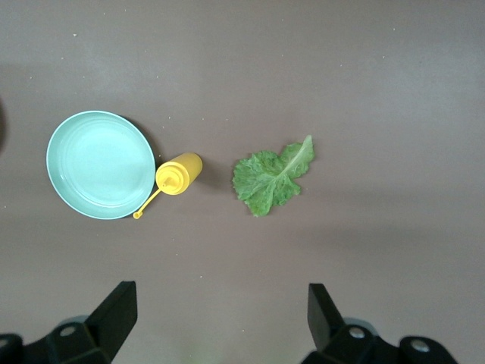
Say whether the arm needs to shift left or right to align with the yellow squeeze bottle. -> left
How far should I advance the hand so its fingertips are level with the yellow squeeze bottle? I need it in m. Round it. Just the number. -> 0.24
